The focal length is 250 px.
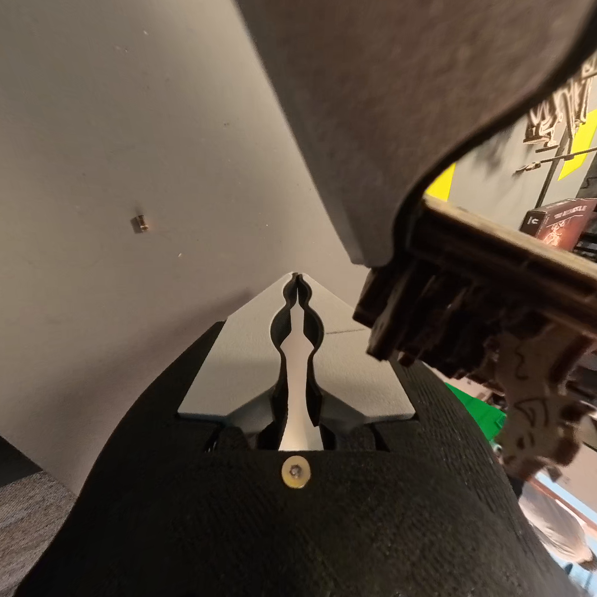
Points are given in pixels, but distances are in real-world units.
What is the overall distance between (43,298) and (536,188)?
20.31 inches

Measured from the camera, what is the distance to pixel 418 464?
0.053 m

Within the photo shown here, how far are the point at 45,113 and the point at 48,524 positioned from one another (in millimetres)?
1427

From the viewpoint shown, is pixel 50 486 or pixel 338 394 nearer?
pixel 338 394

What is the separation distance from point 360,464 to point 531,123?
12.01 inches

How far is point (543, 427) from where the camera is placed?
0.037 m

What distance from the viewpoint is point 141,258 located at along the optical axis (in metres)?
0.123

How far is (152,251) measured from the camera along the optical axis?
0.407ft

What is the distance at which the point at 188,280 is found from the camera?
0.458ft

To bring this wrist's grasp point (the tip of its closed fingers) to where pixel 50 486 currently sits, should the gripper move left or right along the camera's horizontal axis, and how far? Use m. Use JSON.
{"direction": "left", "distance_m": 0.830}

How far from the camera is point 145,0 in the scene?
91 mm

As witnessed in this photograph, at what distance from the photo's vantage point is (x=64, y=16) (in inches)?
3.26

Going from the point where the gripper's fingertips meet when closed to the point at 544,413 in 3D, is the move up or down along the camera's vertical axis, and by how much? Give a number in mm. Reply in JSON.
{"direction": "down", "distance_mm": 31}

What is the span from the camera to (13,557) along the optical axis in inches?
34.18

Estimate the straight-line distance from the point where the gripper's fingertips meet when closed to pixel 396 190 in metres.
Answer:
0.127

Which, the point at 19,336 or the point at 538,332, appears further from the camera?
the point at 19,336

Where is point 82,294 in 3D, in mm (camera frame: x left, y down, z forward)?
(100, -2, 116)

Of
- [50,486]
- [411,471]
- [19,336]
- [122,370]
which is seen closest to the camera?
[411,471]

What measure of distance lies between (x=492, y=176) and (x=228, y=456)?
34.8 centimetres

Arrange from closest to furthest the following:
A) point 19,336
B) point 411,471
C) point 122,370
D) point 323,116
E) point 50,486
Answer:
point 323,116 < point 411,471 < point 19,336 < point 122,370 < point 50,486

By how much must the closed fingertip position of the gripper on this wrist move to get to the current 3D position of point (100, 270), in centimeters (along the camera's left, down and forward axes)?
(9.1, 0.0, -3.7)

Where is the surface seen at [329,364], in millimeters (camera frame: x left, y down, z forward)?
(-10, 21, 79)

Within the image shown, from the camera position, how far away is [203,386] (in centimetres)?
7.2

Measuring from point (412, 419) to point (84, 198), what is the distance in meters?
0.143

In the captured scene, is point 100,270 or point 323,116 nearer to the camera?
point 323,116

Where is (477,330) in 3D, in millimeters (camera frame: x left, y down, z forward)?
(-28, 5, 40)
